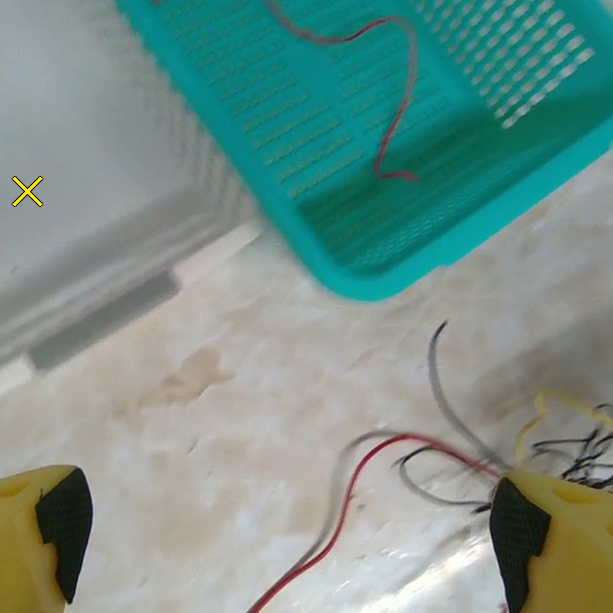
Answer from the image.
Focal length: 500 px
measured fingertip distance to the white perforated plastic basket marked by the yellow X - 31.4 cm
